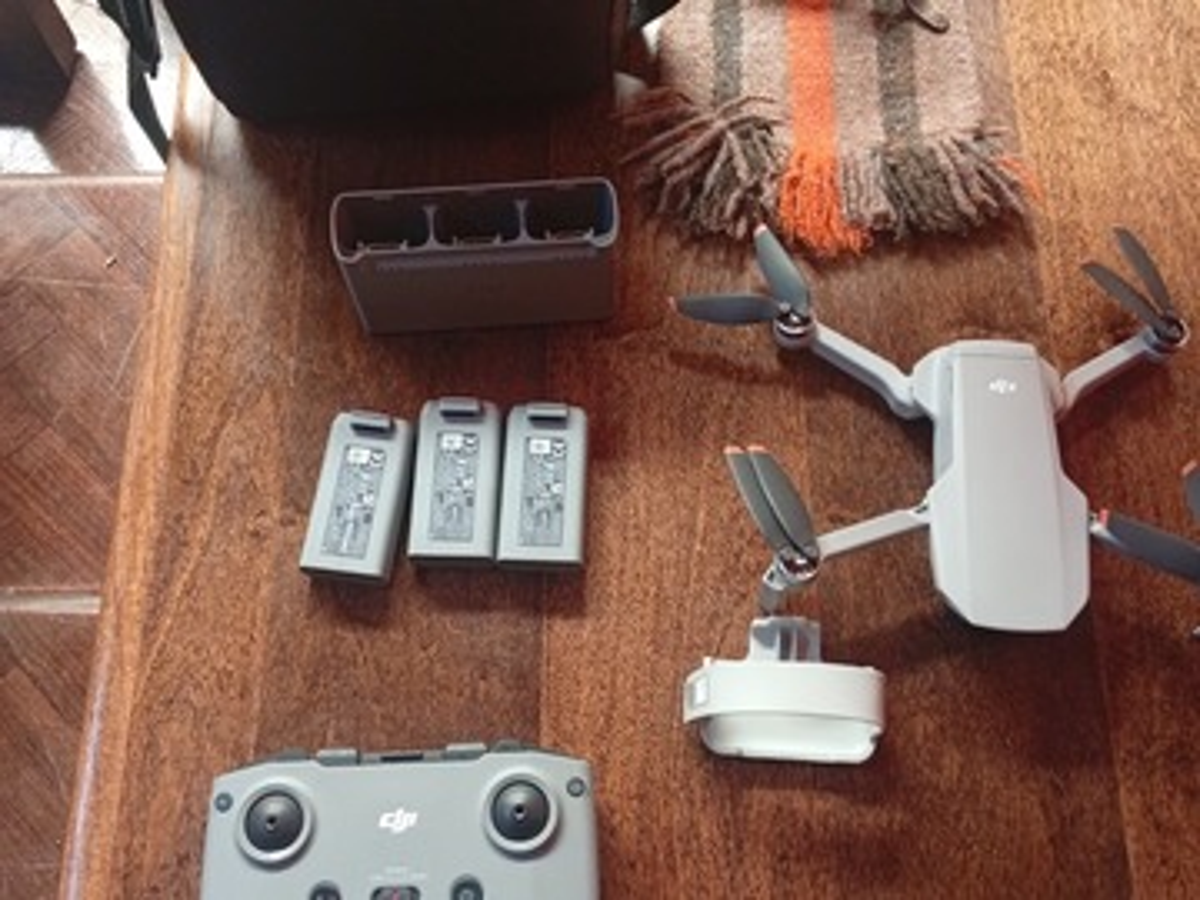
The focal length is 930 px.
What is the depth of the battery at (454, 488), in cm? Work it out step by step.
Opposite edges: (464, 396), (449, 560)
Actual size ≈ 7.9 cm
Size in pixels = √((464 - 449)² + (560 - 396)²) = 165 px
Depth = focal length · actual size / size in pixels = 930 · 7.9 / 165 = 44.5 cm
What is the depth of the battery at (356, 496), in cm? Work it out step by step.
Opposite edges: (380, 412), (343, 576)
Actual size ≈ 8.0 cm
Size in pixels = √((380 - 343)² + (576 - 412)²) = 168 px
Depth = focal length · actual size / size in pixels = 930 · 8.0 / 168 = 44.3 cm
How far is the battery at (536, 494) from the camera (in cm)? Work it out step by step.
Opposite edges: (545, 402), (539, 565)
Actual size ≈ 7.9 cm
Size in pixels = √((545 - 539)² + (565 - 402)²) = 163 px
Depth = focal length · actual size / size in pixels = 930 · 7.9 / 163 = 45.1 cm
